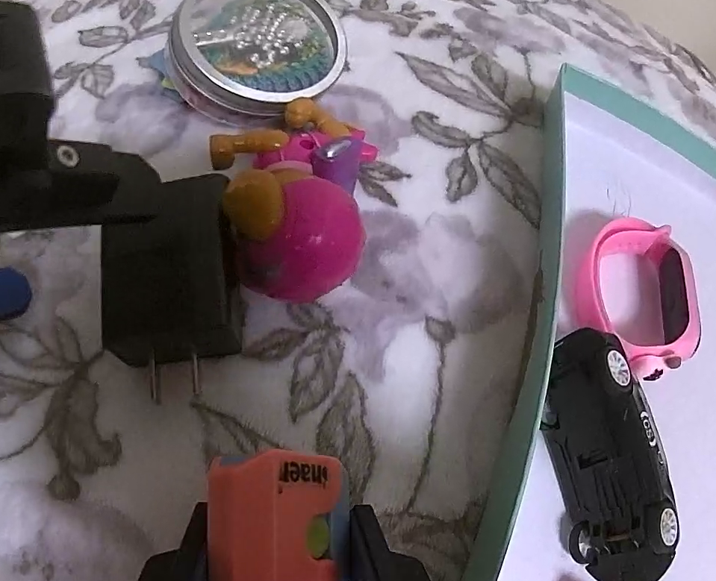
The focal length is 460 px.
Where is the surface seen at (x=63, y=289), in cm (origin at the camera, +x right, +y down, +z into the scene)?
(-10.7, -0.5, 14.5)

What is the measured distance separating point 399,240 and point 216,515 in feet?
0.361

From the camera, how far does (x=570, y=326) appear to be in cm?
14.7

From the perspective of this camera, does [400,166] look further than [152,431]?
Yes

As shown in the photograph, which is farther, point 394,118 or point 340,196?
point 394,118

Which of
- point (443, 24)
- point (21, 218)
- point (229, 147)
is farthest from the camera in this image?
point (443, 24)

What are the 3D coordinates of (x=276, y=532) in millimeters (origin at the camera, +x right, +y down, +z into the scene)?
(-15, 48, 81)

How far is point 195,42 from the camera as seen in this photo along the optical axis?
145 millimetres

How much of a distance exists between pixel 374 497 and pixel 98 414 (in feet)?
0.295

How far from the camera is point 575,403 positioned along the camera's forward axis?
115mm

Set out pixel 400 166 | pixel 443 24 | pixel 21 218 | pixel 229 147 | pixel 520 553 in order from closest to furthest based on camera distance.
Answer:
pixel 21 218
pixel 520 553
pixel 229 147
pixel 400 166
pixel 443 24

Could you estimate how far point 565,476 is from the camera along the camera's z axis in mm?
120

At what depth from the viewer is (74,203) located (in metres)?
0.081

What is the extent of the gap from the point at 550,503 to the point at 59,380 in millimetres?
164

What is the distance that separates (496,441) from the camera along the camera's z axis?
13.1 centimetres

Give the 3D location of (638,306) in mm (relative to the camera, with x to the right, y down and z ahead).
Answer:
(110, -1, 156)

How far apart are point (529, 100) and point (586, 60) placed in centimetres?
8.9

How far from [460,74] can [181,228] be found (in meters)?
0.167

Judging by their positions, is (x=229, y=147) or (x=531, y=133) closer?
(x=229, y=147)

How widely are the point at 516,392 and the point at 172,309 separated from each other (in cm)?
10.6

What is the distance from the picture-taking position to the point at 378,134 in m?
0.188

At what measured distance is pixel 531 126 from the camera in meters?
0.201

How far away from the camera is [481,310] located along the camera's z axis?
151 mm
